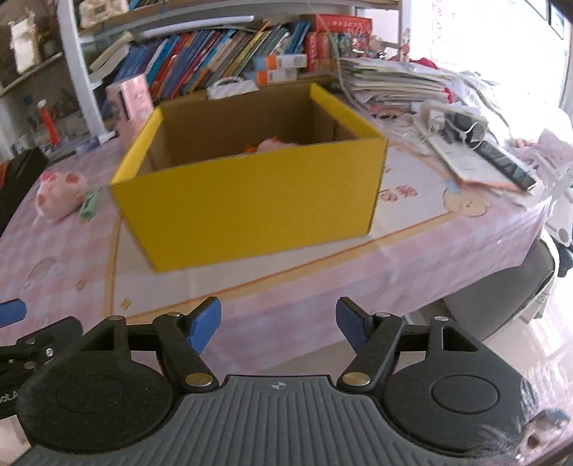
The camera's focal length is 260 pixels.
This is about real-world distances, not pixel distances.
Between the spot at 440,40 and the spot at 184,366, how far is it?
Looks like 1579 millimetres.
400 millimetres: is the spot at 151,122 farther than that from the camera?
No
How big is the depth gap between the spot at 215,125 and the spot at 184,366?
315 millimetres farther.
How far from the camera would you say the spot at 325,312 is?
Somewhere near 273 millimetres.
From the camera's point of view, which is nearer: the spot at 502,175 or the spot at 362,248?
The closer one is the spot at 362,248.
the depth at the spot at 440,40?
Its depth is about 884 millimetres.
